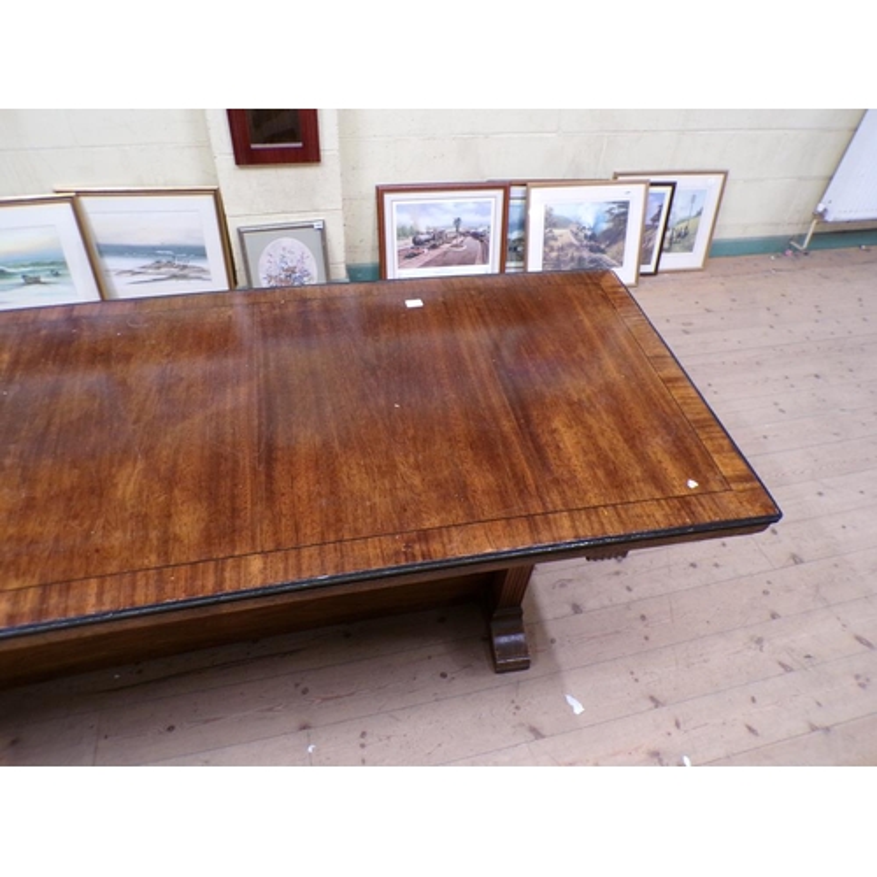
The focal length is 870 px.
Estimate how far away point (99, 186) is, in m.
3.650
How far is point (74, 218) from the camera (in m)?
3.638
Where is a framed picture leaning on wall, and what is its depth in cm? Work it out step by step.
Location: (156, 241)
Endpoints: (85, 225), (230, 255)
Size in pixels = √((230 - 85)² + (255 - 225)²) = 148 px
Real size ≈ 64.5 cm
Distance = focal length · real size / size in pixels = 870 · 64.5 / 148 = 379.2 cm
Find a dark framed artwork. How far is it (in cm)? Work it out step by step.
Location: (442, 228)
Endpoints: (377, 235), (507, 220)
Size in pixels = √((507 - 377)² + (235 - 220)²) = 131 px
Real size ≈ 61.4 cm
Distance = focal length · real size / size in pixels = 870 · 61.4 / 131 = 407.8 cm
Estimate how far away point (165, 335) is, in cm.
264.7
